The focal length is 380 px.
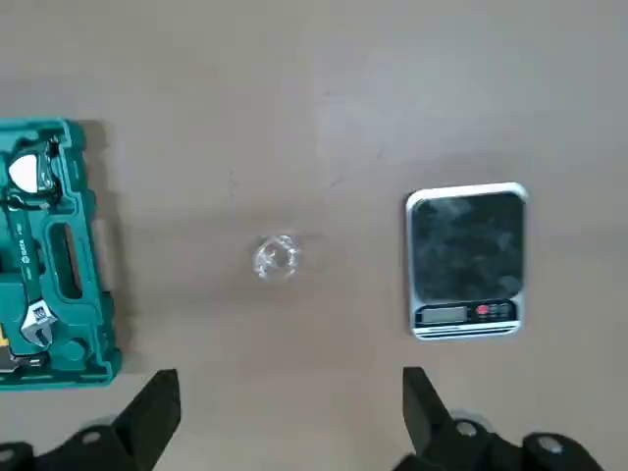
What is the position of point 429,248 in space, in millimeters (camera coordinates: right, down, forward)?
(145, 15, 482)

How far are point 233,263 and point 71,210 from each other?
0.201 metres

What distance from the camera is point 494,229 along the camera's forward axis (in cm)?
47.3

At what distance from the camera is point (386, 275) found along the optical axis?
50.9 cm

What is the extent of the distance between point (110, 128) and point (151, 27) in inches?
5.16

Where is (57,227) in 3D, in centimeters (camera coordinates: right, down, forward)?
(-31.1, -1.2, 45.4)

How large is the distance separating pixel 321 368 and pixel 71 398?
1.229 feet

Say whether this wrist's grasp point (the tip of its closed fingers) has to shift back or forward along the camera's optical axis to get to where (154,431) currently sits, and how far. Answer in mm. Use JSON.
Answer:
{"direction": "back", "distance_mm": 36}

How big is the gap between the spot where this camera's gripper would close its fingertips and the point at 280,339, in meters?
0.388

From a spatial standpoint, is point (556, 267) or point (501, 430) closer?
point (556, 267)

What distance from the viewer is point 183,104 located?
46.8 cm

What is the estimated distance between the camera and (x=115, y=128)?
1.558 ft

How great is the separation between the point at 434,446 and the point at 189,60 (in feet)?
1.592

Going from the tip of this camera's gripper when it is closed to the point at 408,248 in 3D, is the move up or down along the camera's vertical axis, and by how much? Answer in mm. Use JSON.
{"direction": "up", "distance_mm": 40}

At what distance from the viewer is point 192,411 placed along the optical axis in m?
0.559

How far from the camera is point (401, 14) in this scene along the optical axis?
0.441 m

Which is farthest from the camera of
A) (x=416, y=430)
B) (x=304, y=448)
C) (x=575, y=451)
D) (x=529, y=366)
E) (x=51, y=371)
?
(x=304, y=448)

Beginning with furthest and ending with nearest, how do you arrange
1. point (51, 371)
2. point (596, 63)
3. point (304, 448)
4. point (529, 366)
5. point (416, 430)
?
1. point (304, 448)
2. point (529, 366)
3. point (51, 371)
4. point (596, 63)
5. point (416, 430)

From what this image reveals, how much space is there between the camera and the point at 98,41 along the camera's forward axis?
454 millimetres

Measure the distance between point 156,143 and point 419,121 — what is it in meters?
0.330

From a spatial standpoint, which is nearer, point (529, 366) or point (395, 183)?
point (395, 183)

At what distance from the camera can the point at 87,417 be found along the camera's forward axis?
0.564 m

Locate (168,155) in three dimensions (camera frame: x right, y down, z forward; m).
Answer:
(-0.187, -0.104, 0.481)

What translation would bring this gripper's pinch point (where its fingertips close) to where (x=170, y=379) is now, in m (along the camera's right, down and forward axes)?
(-0.041, -0.006, -0.026)

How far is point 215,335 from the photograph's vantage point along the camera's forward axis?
53.2cm

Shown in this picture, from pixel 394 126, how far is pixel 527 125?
0.536 feet

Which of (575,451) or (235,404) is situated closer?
(575,451)
